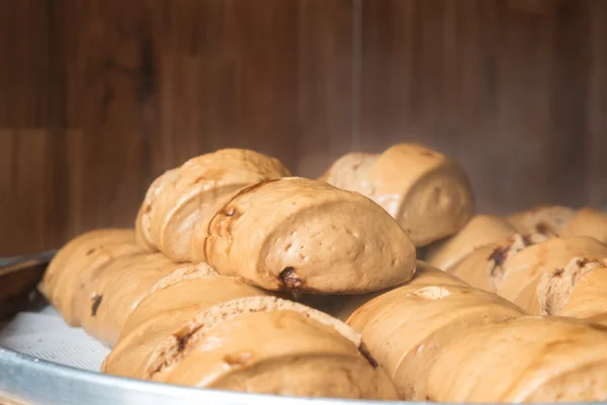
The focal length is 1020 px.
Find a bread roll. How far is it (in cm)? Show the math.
Position in the image: (269, 353)
Edges: (162, 343), (382, 370)
Apparent size = √((382 − 162)² + (370 − 343)²) = 222 px
Physical size ≈ 6.8 cm
Distance from the camera = focal length × physical size / apparent size = 1020 × 6.8 / 222 = 31.2 cm
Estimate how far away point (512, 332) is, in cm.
31.9
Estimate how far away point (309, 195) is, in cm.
38.6
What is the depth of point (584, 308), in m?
0.362
